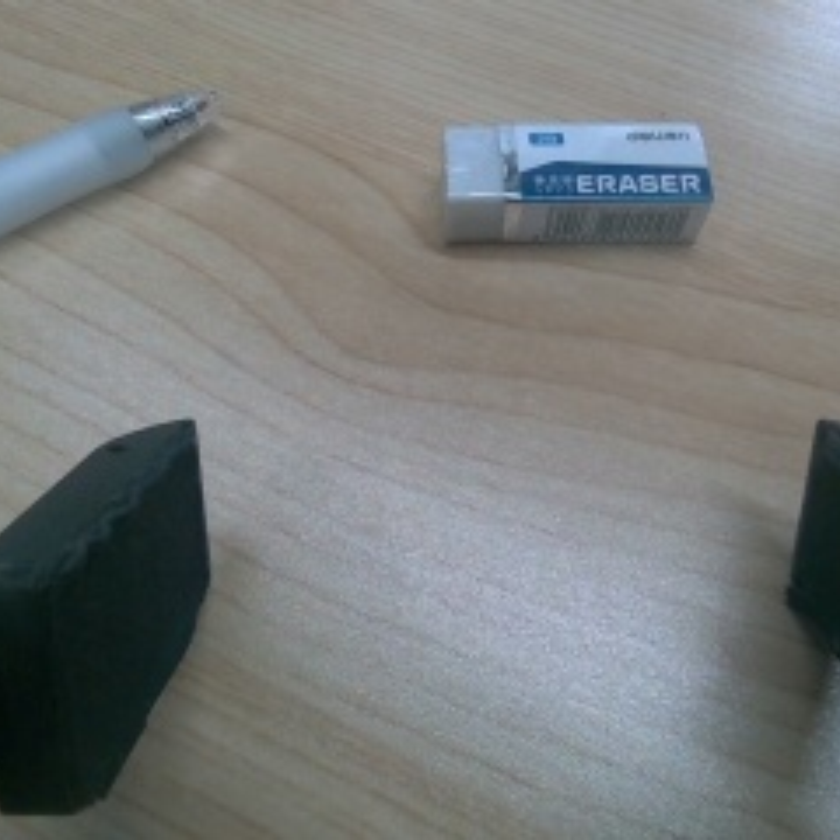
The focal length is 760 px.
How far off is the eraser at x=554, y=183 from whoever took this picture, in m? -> 0.123 meters
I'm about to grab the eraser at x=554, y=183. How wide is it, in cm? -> 2.0 centimeters
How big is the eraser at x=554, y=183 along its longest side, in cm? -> 4.3 centimeters
